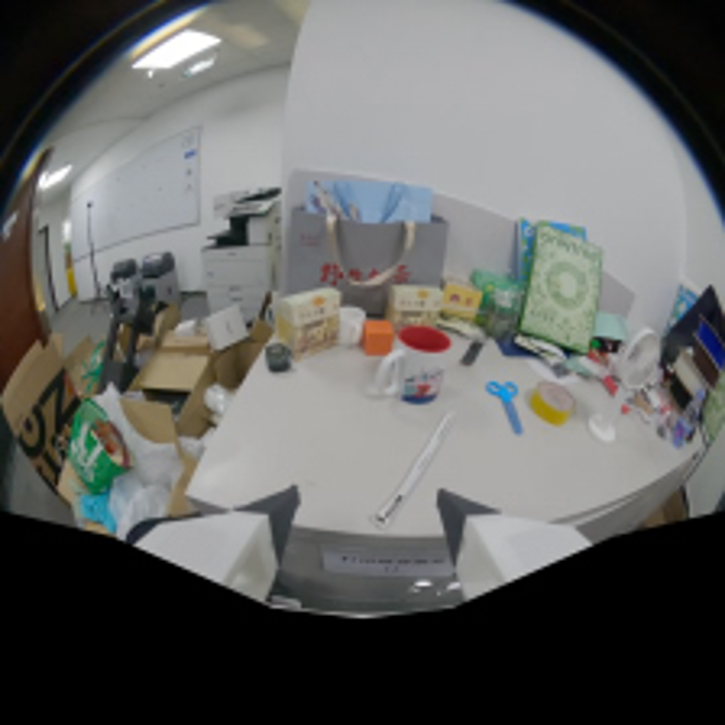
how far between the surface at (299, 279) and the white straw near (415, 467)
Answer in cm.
46.1 cm
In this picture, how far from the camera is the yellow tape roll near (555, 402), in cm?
38.5 cm
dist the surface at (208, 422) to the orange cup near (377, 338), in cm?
121.7 cm
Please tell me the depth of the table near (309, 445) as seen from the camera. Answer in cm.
34.8 cm
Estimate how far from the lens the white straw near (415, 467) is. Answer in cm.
31.7 cm
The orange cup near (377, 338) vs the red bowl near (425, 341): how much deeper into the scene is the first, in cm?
7.0 cm
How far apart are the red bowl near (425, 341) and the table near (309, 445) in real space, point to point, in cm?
24.0 cm
